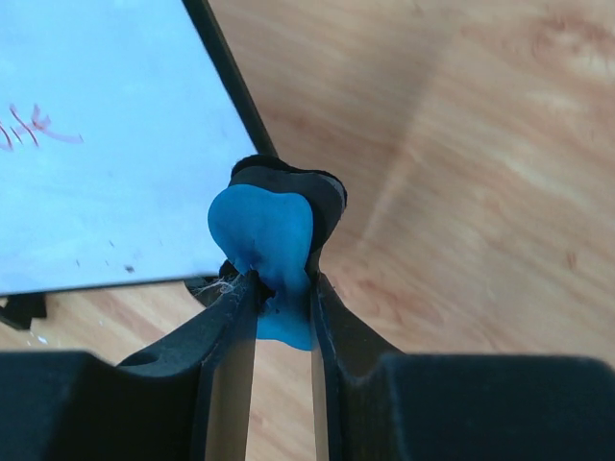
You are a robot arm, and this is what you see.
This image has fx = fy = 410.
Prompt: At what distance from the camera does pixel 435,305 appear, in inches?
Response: 9.5 inches

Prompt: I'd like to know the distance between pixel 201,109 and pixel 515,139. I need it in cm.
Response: 17.5 centimetres

